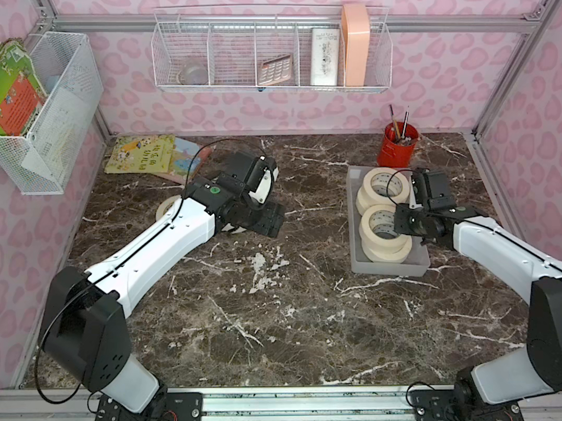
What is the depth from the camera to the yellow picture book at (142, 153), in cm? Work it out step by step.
Edge pixels: (110, 153), (175, 153)
True size: about 20.2 cm
Size in pixels = 175 - 110 = 65 px
Focal length: about 390 px
Distance = focal length * true size / size in pixels = 390 * 20.2 / 65 = 121.2 cm
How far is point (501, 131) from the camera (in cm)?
117.9
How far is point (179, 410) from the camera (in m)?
0.750
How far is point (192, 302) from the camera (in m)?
0.899
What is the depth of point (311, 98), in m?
1.180
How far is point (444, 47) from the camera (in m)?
1.055
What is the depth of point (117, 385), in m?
0.545
